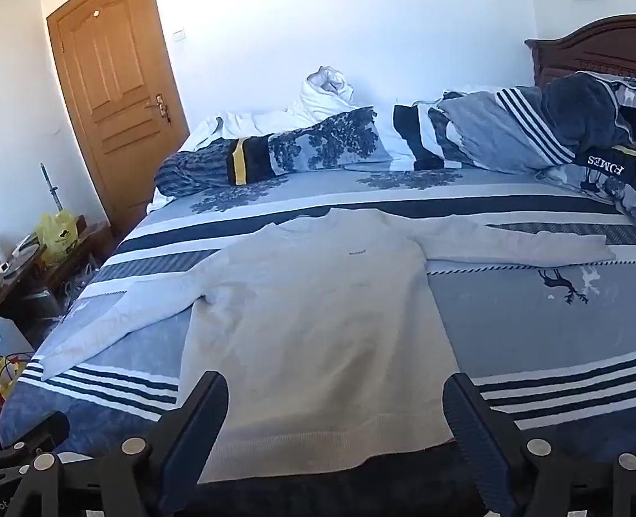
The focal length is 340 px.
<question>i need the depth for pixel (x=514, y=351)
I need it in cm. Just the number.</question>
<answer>42.4</answer>
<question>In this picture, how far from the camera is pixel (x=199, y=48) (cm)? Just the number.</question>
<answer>183.2</answer>
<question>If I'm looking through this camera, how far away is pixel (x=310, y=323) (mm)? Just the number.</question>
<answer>536</answer>
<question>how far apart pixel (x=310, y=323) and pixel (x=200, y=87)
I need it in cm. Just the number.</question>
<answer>206.4</answer>
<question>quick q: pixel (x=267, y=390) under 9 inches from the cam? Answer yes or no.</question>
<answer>No.</answer>
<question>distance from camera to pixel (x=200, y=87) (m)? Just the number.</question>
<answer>1.986</answer>
